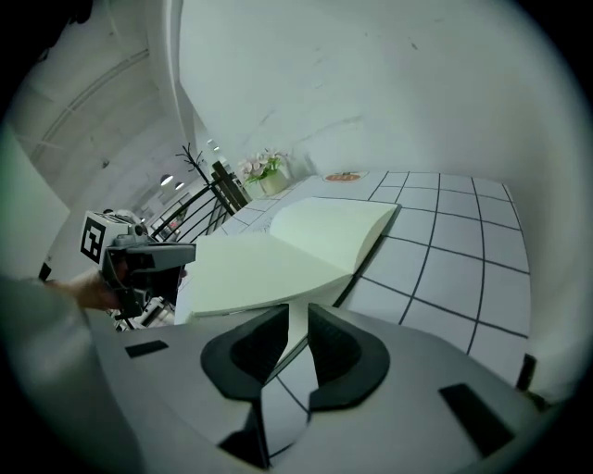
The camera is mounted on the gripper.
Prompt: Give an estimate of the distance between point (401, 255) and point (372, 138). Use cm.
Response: Just about 29.9 cm.

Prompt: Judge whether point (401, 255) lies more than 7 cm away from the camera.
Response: yes

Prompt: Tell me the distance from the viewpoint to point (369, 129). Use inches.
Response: That's 10.5 in.

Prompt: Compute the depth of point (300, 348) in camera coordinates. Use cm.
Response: 11.8 cm from the camera.

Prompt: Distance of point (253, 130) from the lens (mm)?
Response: 602 mm.

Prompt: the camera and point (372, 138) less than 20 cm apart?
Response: no

